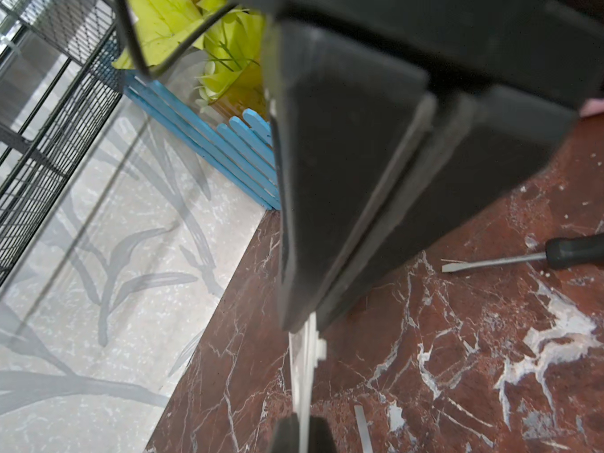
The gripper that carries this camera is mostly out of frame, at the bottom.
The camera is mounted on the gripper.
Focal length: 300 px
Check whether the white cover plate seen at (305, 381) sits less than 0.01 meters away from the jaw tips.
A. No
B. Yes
A. No
